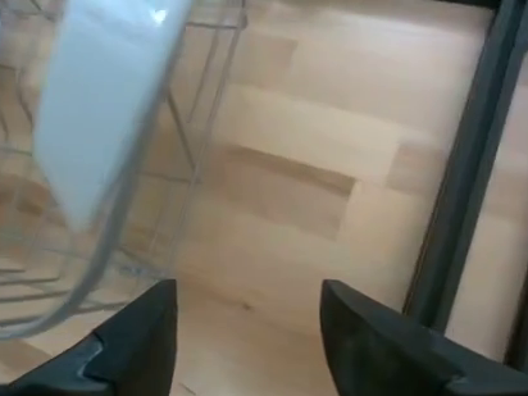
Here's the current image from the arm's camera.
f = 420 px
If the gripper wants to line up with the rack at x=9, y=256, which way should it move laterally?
left

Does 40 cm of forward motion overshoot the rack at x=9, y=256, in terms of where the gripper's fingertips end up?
yep

